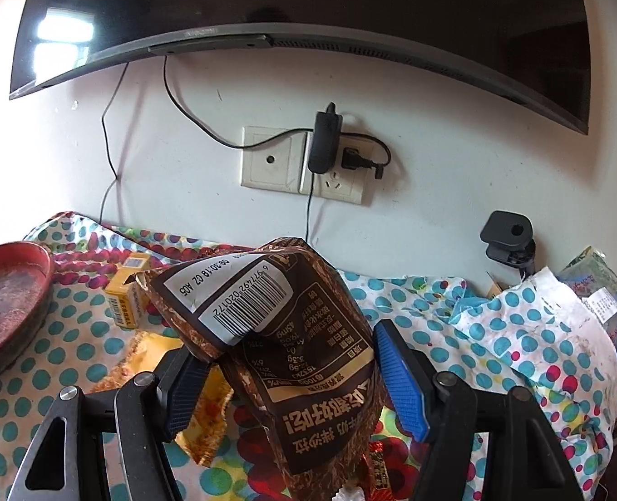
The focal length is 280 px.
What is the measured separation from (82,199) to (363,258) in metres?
0.550

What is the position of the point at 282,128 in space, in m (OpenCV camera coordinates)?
(-0.033, -0.160, 0.341)

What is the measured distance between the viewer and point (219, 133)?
1.156ft

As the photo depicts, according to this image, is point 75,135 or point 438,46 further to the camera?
point 75,135

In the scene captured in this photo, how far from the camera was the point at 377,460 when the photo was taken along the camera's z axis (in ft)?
0.532

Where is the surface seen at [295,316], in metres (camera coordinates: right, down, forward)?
(-0.005, 0.024, 0.101)

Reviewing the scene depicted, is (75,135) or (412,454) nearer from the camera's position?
(412,454)

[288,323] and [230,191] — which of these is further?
[230,191]

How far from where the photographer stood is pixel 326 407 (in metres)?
0.086

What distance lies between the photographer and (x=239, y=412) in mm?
206

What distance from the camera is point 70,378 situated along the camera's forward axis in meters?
0.177

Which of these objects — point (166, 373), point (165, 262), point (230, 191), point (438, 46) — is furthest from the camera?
point (230, 191)

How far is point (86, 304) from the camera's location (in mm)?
273

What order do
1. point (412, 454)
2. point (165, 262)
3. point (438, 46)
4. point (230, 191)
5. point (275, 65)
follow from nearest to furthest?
point (412, 454) < point (438, 46) < point (275, 65) < point (165, 262) < point (230, 191)

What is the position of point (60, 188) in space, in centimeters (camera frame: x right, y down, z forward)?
(-53.8, -13.7, 41.8)

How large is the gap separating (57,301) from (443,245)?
0.563 m

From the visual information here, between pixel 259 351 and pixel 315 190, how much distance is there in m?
0.299

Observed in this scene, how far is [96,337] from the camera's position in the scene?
0.235 metres

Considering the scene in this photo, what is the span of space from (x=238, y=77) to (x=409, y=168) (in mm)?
261

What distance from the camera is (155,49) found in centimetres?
21.8

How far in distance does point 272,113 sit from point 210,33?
0.143 metres

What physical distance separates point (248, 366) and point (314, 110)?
0.326 meters

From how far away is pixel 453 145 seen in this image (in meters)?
0.324
